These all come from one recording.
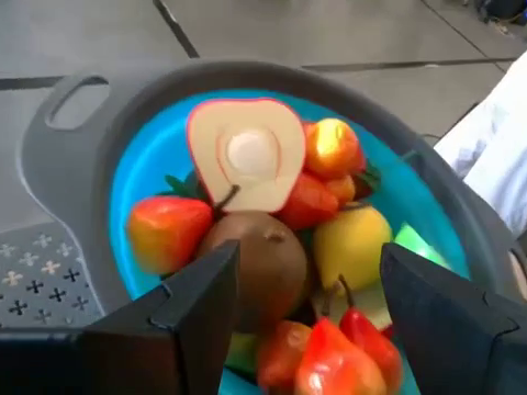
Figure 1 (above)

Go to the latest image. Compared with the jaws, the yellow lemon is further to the right in the image.
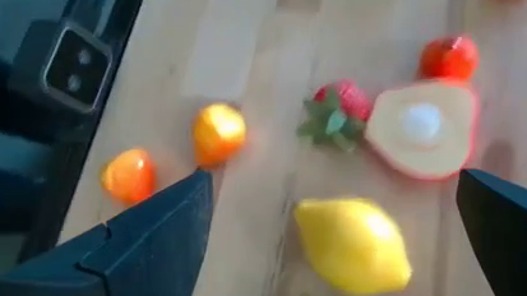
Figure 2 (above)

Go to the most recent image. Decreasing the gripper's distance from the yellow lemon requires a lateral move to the right.
